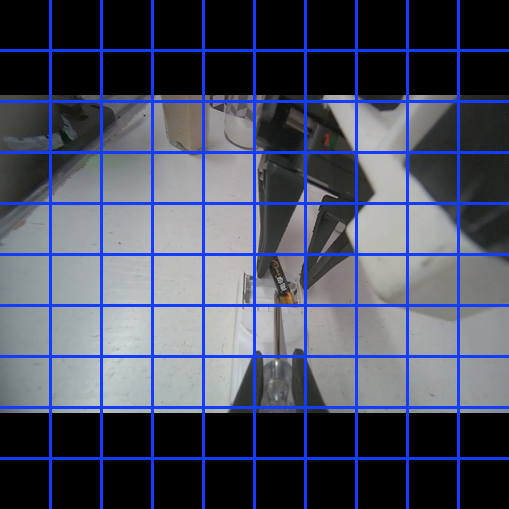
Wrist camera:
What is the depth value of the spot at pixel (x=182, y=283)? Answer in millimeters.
approximately 147 mm

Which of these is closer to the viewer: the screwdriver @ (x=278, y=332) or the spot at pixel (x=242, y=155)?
the screwdriver @ (x=278, y=332)

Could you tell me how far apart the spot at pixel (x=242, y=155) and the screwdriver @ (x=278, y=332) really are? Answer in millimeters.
approximately 300 mm

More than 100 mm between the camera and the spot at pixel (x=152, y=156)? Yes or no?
yes

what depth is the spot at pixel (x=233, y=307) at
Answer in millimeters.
approximately 149 mm

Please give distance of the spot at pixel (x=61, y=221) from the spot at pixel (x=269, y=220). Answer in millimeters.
approximately 178 mm

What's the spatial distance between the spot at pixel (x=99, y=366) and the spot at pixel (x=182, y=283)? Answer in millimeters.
approximately 65 mm

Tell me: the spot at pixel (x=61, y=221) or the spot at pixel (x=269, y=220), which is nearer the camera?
the spot at pixel (x=269, y=220)

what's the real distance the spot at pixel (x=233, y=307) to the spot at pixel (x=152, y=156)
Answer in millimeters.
approximately 228 mm

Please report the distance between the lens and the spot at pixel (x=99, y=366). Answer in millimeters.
approximately 105 mm

